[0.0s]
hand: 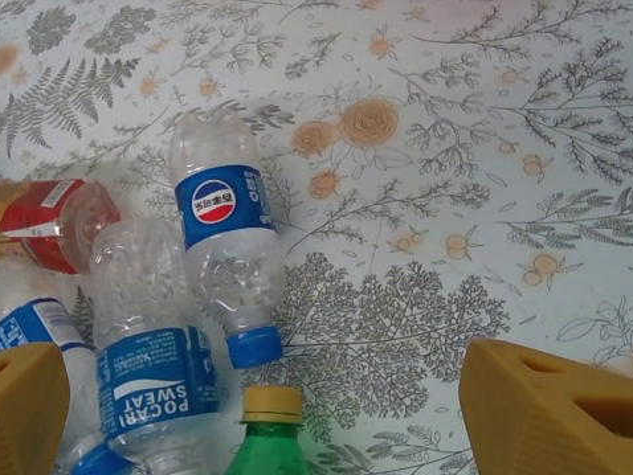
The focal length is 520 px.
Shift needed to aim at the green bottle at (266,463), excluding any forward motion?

0.1 inches to the right and 6.0 inches down.

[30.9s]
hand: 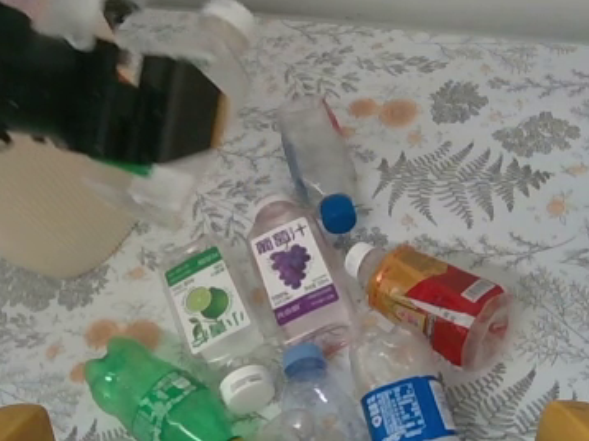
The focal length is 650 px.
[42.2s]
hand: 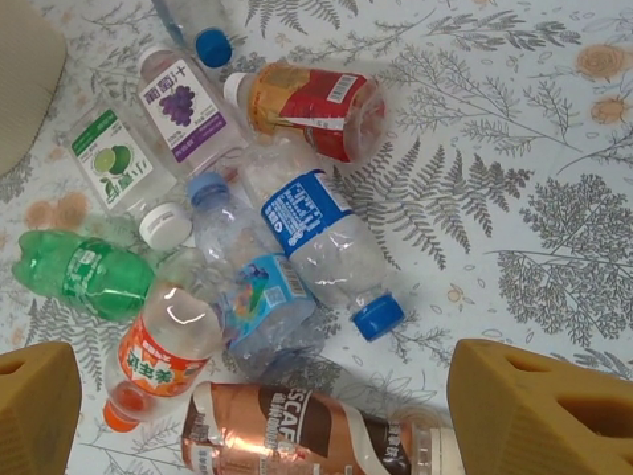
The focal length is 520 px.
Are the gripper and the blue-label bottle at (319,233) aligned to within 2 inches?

No.

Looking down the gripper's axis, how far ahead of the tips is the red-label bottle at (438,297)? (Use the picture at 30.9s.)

12.1 inches.

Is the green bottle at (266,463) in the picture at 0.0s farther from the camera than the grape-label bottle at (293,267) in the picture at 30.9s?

No.

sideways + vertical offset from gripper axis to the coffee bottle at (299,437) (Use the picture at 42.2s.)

0.9 inches to the right and 7.6 inches down.

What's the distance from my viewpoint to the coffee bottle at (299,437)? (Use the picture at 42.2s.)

11.7 inches.

